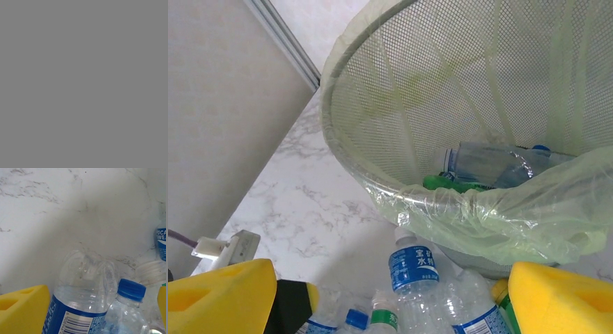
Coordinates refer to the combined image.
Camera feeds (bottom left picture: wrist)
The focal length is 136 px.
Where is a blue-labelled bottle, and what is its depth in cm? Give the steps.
Pixel: (82, 299)
Opposite edges: (54, 289), (108, 308)
Size in pixels = √((108 − 54)² + (308 − 289)²) = 57 px
Physical size ≈ 5.6 cm
Distance = focal length × physical size ÷ size in pixels = 136 × 5.6 ÷ 57 = 13.4 cm
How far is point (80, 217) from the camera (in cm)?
16.4
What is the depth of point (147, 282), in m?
0.17
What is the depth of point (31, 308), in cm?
7.3
